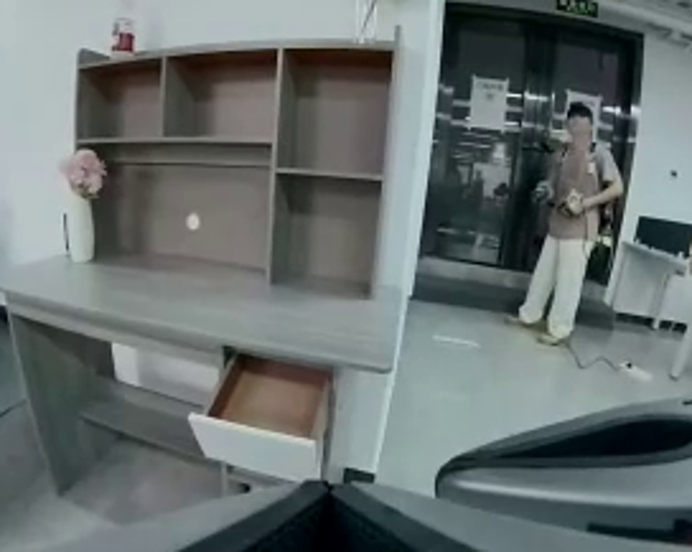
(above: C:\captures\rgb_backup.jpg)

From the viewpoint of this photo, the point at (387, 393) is 1114 mm away.
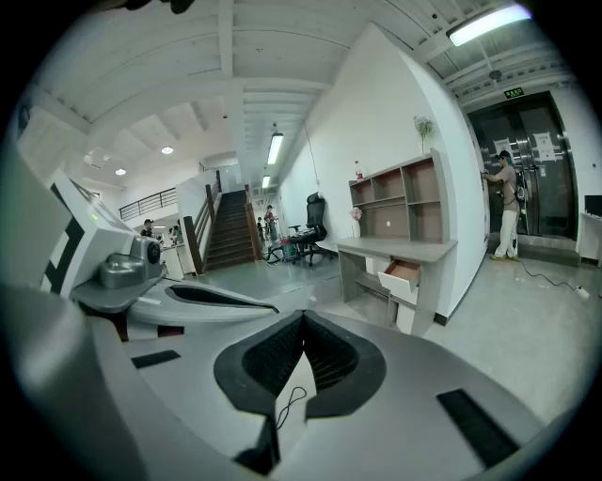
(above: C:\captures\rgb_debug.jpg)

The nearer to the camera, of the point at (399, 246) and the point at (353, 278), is the point at (399, 246).
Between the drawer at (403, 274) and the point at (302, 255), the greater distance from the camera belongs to the point at (302, 255).
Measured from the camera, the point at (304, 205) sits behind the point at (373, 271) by 1625 mm.
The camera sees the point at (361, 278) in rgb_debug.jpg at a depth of 1439 mm.
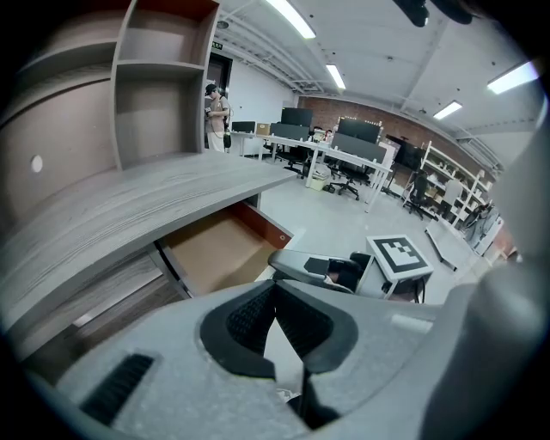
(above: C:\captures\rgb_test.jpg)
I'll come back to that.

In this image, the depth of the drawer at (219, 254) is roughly 240 mm.
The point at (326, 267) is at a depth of 124 mm.
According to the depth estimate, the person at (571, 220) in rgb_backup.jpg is 2406 mm from the camera.
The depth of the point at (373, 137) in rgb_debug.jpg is 1080 mm.
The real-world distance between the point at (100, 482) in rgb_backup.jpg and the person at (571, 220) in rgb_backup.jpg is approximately 2914 mm.
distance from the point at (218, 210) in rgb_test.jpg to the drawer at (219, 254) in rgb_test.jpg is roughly 107 mm
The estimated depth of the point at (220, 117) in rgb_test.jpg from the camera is 1863 mm.
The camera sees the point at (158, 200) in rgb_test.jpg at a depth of 124 mm.
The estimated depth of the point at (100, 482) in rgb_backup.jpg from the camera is 1037 mm.
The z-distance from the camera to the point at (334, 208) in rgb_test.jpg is 1955 mm.
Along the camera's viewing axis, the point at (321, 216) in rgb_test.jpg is 1694 mm out.
